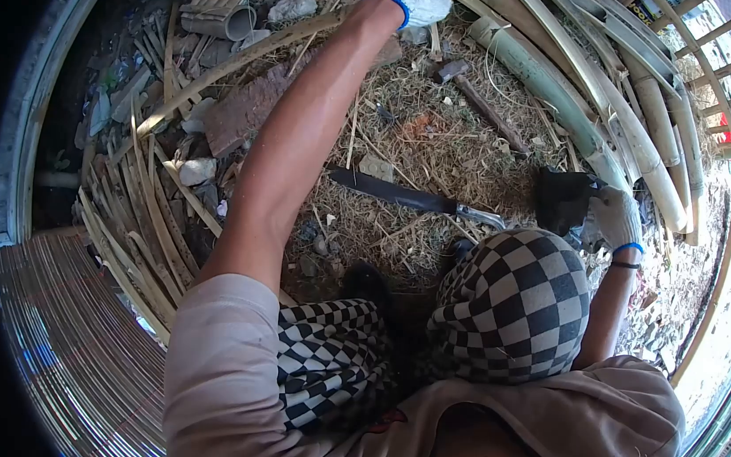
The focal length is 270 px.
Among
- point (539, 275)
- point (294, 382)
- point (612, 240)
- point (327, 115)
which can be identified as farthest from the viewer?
point (612, 240)

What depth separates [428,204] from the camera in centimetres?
54.8

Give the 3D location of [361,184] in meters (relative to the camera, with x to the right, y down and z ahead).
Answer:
(-0.009, -0.092, 0.571)

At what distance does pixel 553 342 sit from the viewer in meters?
0.154

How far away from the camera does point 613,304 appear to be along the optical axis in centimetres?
26.6

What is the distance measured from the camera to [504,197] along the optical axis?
54.5 centimetres

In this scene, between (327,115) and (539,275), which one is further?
(327,115)

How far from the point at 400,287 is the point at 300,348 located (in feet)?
1.197

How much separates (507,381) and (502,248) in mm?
132

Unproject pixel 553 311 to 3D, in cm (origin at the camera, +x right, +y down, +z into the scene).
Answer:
(13.1, 6.2, 15.3)

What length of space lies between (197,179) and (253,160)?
0.483m

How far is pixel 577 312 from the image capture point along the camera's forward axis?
150 millimetres

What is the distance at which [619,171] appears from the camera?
46.2 centimetres

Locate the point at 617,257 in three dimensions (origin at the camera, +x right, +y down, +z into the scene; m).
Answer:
(0.377, 0.050, 0.277)

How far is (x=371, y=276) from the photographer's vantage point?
1.899ft

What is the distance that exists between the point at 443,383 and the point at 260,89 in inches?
24.77

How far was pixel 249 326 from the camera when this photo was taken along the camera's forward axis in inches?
6.63

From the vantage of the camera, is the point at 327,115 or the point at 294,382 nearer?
the point at 294,382

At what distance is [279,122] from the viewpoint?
0.218 m

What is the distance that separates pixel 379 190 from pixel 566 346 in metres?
0.468

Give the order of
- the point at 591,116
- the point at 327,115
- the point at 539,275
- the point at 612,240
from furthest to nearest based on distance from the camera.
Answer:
the point at 591,116, the point at 612,240, the point at 327,115, the point at 539,275

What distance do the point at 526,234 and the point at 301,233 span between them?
47.8 centimetres

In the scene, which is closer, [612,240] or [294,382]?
[294,382]
